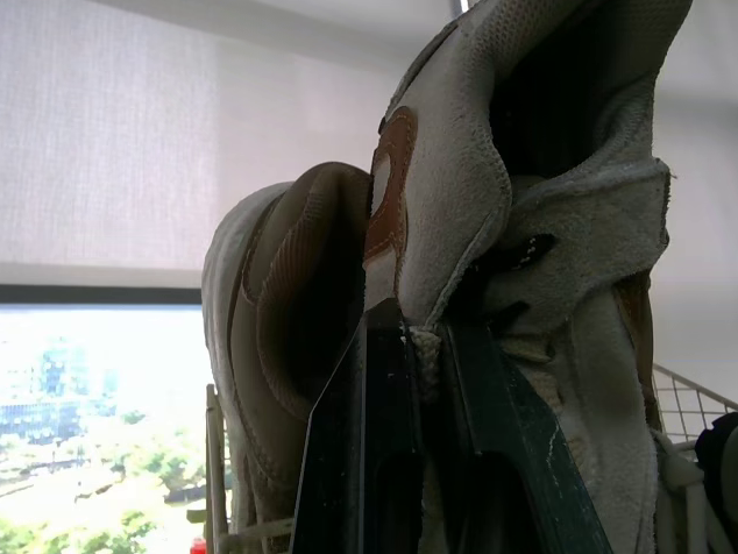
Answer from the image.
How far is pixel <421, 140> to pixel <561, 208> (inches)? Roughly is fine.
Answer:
~1 inch
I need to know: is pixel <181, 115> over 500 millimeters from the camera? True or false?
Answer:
true
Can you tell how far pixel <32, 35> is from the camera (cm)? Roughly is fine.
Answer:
Roughly 69 centimeters from the viewpoint.
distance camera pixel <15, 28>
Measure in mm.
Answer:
Depth: 687 millimeters.
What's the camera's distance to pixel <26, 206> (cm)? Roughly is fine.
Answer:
66 centimeters.
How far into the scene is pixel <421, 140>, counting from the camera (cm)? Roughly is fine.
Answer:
9 centimeters.
